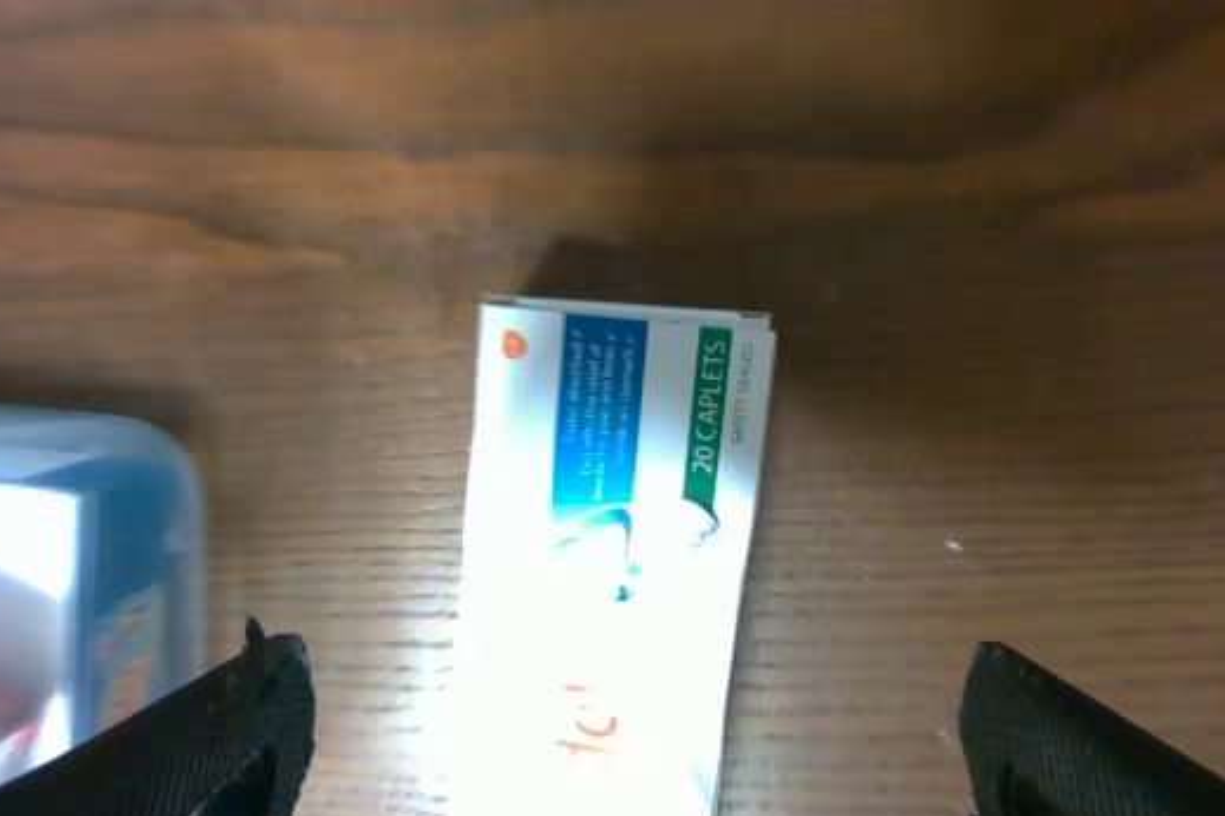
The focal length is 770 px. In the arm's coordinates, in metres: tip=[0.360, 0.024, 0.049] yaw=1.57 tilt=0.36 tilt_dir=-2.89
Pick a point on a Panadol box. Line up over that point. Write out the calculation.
Panadol box: at (612, 484)
Where the gripper would land: (665, 565)
Error right in the picture ≈ -0.006 m
Error up in the picture ≈ 0.023 m
Picture right, in the arm's axes = (cos(yaw), sin(yaw)) = (cos(1.57), sin(1.57)) = (0.001, 1.000)
Picture up, in the arm's axes = (-sin(yaw), cos(yaw)) = (-1.000, 0.001)
Move = error right * picture right + error up * picture up = -0.006 * (0.001, 1.000) + 0.023 * (-1.000, 0.001) = (-0.023, -0.006) m
Goal = tip + move = (0.360, 0.024) + (-0.023, -0.006) = (0.337, 0.018) m
Distance to move = sqrt((-0.023)^2 + (-0.006)^2) = 0.024 m
Already lined up (within 0.02 m)? 0.024 >= 0.02, so no
